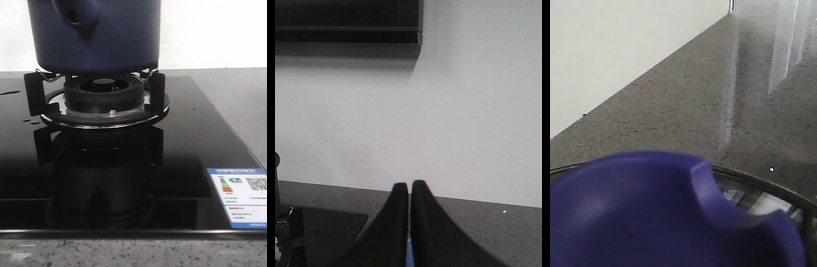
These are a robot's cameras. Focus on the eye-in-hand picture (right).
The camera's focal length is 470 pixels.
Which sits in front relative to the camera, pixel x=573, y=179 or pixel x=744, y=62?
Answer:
pixel x=573, y=179
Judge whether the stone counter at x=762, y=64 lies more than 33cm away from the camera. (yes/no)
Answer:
yes
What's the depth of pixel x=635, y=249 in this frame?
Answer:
around 10.8cm
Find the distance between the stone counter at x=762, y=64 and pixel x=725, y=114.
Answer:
around 13.3cm
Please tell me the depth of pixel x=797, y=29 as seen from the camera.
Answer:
around 72.6cm
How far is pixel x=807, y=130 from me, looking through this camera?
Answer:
around 51.1cm
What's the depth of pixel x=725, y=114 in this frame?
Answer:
around 53.5cm
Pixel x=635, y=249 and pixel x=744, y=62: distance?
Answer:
around 55.0cm
